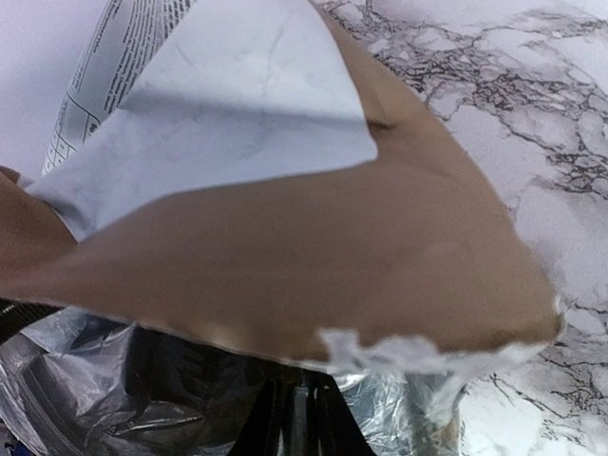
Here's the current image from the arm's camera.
3D distance between pixel (530, 294) and pixel (113, 427): 20 centimeters.
lens-to-pixel (570, 322) distance: 10 centimeters.
pixel (530, 294) distance from lens: 11 centimeters.
